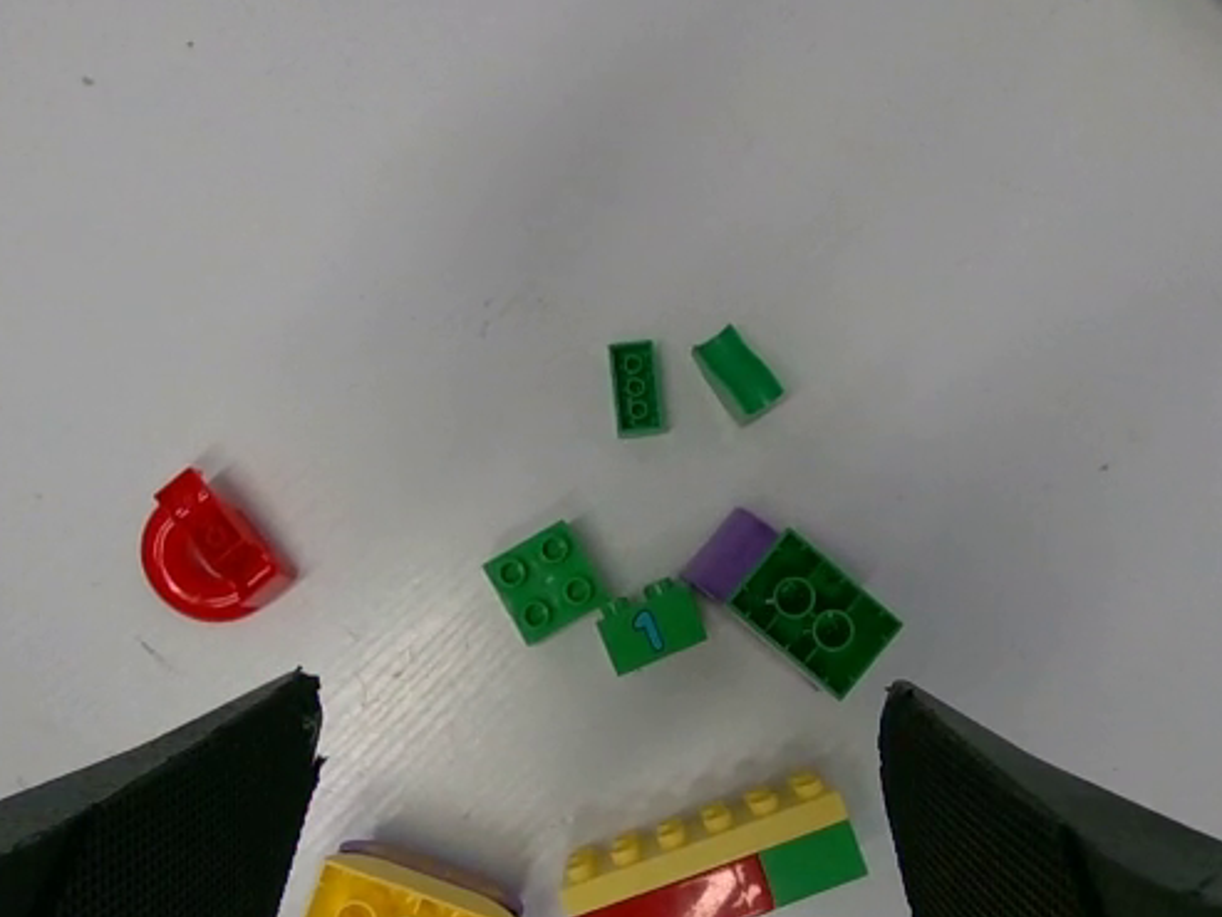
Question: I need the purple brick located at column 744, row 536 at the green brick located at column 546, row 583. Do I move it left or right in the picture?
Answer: Left.

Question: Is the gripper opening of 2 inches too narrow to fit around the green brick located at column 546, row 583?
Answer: No.

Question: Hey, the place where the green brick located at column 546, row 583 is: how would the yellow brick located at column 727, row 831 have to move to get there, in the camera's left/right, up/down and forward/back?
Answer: Left 2.3 inches / up 3.1 inches / forward 0.5 inches.

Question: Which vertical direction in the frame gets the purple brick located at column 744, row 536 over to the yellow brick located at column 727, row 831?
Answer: Down.

